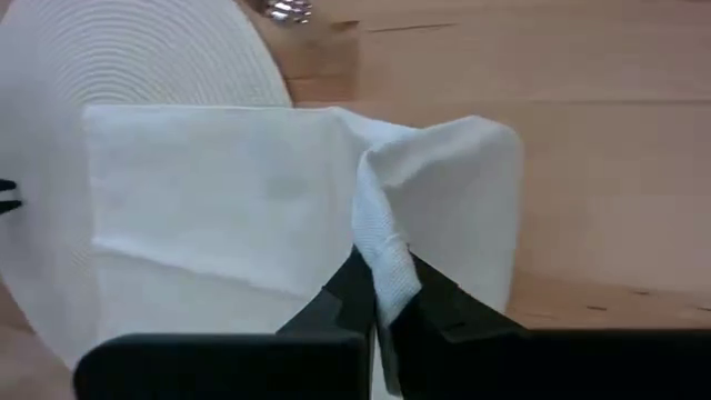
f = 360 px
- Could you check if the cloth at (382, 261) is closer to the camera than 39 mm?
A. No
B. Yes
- A
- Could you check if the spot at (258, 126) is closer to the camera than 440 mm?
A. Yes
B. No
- A
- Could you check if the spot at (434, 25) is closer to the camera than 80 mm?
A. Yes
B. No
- B
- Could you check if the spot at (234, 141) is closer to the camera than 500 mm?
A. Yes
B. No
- A
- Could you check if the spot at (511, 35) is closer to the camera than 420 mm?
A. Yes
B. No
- A
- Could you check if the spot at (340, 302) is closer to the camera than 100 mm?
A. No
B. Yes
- B
